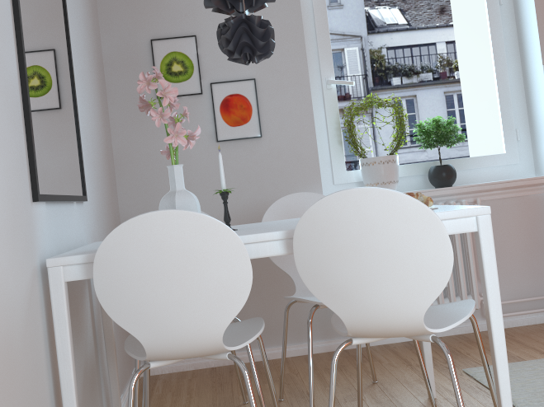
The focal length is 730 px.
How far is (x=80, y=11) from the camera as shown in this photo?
129 inches

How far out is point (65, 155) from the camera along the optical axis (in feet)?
8.35

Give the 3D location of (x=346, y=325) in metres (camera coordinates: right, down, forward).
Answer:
(0.21, 0.34, 2.07)

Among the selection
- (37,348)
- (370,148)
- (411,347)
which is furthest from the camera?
(370,148)

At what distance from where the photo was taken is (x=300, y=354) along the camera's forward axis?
3958 mm

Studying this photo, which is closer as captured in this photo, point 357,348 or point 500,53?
point 357,348

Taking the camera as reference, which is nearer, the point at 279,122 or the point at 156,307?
the point at 156,307

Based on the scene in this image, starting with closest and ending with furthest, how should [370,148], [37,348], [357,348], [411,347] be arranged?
[37,348] → [357,348] → [411,347] → [370,148]

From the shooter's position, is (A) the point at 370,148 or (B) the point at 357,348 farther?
(A) the point at 370,148

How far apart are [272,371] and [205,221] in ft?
6.32

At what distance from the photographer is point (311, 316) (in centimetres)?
269

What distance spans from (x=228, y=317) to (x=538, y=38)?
281 centimetres

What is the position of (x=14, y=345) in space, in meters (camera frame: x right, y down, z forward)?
(-0.61, 0.34, 1.75)

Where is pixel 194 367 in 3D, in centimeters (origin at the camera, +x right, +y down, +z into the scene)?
(-41, 86, 391)

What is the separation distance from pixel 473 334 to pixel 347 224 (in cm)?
231

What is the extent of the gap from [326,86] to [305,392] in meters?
1.75

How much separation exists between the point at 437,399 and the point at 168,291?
1.41 m

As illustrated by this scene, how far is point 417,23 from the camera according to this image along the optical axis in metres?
4.20

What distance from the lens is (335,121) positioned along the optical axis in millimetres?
4149

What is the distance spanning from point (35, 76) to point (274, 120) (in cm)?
191

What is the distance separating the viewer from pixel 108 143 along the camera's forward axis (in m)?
3.76

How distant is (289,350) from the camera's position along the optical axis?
156 inches

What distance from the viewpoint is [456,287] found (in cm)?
402
